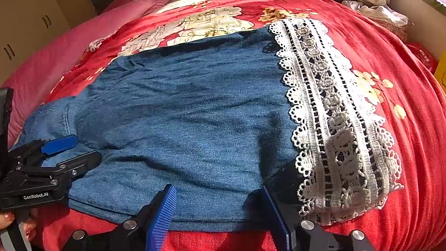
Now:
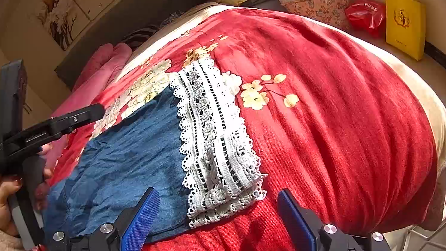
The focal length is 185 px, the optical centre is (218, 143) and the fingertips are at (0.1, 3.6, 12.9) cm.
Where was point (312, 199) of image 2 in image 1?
[405, 218]
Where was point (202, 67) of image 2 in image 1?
[315, 28]
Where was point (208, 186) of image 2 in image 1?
[332, 181]
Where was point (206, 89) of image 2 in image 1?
[323, 52]
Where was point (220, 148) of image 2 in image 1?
[361, 137]
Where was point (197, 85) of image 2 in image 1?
[309, 43]
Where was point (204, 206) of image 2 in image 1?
[328, 207]
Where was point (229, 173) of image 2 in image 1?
[373, 174]
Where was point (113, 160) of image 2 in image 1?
[153, 89]
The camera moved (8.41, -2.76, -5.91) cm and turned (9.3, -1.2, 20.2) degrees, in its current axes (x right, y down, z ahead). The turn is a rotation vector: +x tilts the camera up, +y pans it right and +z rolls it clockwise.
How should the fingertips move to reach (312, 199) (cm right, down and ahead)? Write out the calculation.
Match in image 1: (405, 218)
Lens distortion: too large to triangulate
Estimated depth ≈ 12.2 cm
Right of the camera ≈ 7.1 cm
Down from the camera ≈ 4.2 cm
From the fingertips = (right, down, depth) − fingertips = (7.1, 4.2, 12.2) − (0.1, 3.6, 12.9) = (7.0, 0.6, -0.7) cm
Would closing now pinch that exact spot? no
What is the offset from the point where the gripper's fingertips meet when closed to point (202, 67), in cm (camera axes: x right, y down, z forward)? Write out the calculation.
Match in image 1: (315, 28)
Lens distortion: too large to triangulate
Estimated depth ≈ 22.7 cm
Right of the camera ≈ -2.1 cm
Down from the camera ≈ -9.9 cm
From the fingertips = (right, down, depth) − fingertips = (-2.1, -9.9, 22.7) − (0.1, 3.6, 12.9) = (-2.2, -13.5, 9.8) cm
Would closing now pinch that exact spot? no
